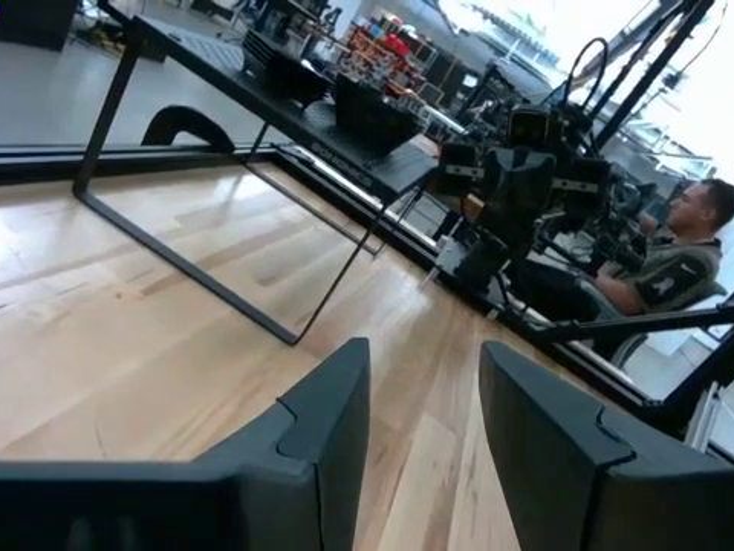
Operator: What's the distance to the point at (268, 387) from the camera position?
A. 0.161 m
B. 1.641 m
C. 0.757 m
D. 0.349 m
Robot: D.
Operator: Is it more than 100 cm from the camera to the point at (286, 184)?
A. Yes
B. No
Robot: B.
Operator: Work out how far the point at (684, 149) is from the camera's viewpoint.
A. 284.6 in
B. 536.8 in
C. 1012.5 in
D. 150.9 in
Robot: D.
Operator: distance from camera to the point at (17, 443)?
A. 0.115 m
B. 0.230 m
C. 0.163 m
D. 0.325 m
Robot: B.
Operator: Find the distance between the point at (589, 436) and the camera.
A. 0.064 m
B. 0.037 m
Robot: A.
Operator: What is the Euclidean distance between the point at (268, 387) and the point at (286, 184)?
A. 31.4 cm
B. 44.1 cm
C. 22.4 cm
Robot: B.
